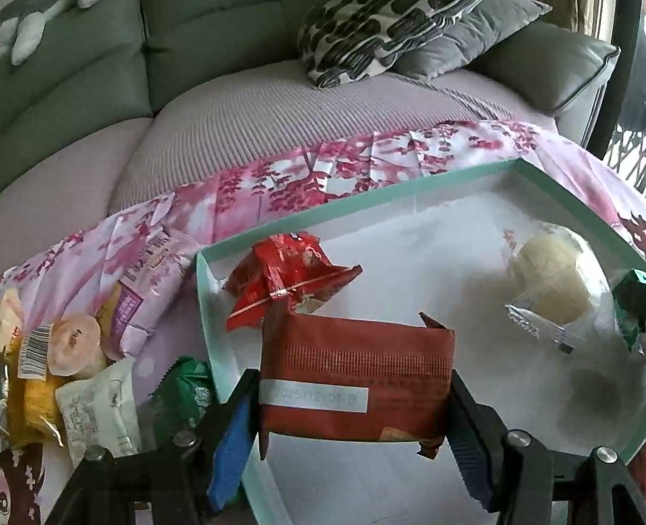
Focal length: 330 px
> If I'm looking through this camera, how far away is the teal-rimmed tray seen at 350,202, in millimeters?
Close to 229 mm.
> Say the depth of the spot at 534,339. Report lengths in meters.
Estimated at 0.161 m.
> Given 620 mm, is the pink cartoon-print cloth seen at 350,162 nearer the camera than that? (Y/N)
Y
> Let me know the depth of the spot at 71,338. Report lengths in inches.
It's roughly 6.5 in from the lens.
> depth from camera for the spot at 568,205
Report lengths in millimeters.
Close to 218 mm.
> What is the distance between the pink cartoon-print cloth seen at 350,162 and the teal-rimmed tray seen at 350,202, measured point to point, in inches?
4.1 in
